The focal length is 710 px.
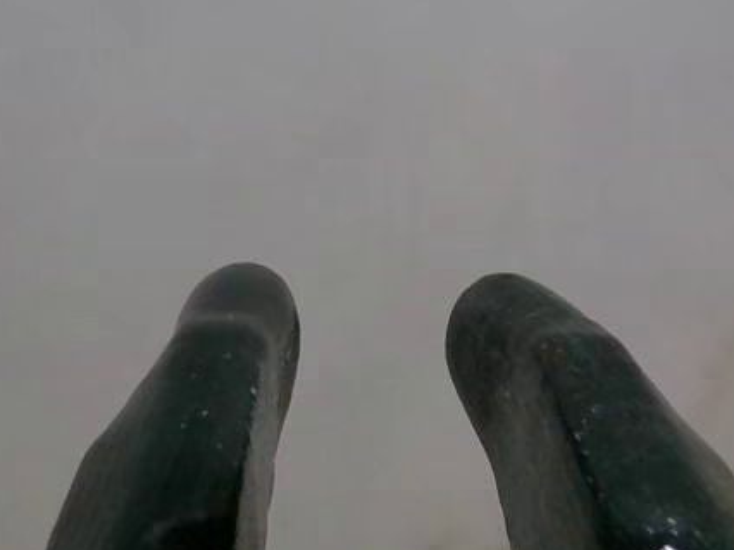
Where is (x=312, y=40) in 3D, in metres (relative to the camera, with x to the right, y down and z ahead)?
(-0.017, -0.073, 0.215)

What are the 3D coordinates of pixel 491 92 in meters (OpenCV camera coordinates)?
(0.042, -0.062, 0.237)

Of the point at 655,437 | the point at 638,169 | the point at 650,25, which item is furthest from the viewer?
the point at 638,169

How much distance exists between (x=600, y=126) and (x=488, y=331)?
185mm

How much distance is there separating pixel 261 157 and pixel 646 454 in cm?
20.1

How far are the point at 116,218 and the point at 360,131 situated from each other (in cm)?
9.8

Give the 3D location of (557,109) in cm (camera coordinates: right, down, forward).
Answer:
(6.6, -5.8, 24.5)

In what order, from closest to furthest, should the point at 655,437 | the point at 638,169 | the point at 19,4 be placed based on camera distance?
the point at 655,437
the point at 19,4
the point at 638,169

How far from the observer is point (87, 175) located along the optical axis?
24.2 centimetres

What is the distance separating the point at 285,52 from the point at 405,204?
0.259ft

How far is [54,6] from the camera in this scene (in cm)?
19.6

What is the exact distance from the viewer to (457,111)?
9.47 inches

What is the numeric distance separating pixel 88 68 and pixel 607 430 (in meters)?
0.199

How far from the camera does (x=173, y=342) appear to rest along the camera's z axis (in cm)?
7.5

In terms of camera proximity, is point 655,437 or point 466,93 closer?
point 655,437

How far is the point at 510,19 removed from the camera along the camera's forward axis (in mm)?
217

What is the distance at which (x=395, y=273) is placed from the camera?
11.57 inches

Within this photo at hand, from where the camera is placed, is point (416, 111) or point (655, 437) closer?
point (655, 437)

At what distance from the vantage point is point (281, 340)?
3.45 inches

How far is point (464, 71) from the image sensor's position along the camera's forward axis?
9.02 inches

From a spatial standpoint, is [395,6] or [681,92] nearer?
[395,6]

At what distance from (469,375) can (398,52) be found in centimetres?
15.1

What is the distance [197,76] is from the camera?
219 mm
